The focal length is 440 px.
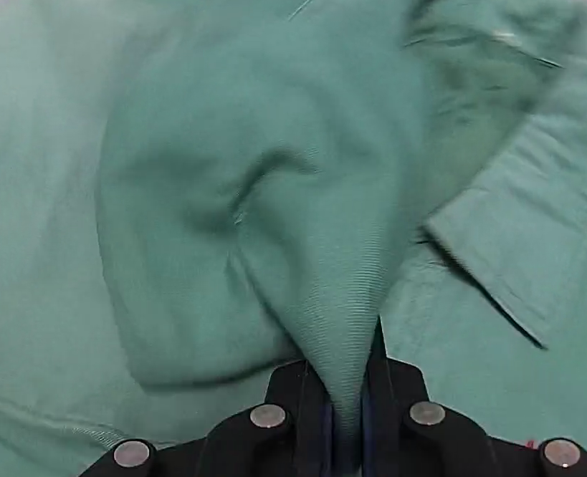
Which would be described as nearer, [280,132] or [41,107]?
[280,132]

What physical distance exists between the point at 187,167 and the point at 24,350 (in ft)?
0.278

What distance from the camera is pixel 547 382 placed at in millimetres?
134

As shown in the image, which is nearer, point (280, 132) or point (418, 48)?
point (280, 132)

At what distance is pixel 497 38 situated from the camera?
0.170 metres

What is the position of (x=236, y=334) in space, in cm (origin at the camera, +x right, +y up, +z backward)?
(-1.6, -2.7, -12.4)

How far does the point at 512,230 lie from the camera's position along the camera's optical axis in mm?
149

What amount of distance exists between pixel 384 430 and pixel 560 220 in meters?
0.124

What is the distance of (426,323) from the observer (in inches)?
5.55

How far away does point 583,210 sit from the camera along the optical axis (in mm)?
152

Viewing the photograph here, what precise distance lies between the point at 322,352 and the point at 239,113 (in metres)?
0.080

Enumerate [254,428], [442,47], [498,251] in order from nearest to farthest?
[254,428] < [498,251] < [442,47]

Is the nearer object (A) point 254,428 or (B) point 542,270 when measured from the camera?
(A) point 254,428

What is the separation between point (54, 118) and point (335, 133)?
115 millimetres

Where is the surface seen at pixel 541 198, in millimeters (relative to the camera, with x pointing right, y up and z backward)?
(96, 15, -153)

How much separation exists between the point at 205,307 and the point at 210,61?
8.6cm

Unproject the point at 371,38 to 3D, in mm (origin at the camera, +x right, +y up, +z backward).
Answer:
(30, 79, -160)

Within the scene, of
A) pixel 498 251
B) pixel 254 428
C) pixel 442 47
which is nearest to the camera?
pixel 254 428

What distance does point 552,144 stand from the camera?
157 mm

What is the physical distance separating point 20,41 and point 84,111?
0.217 feet

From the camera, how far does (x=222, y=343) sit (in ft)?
0.406

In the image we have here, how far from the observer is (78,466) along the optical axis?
11.6cm

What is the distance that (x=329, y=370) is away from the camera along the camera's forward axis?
0.095 meters
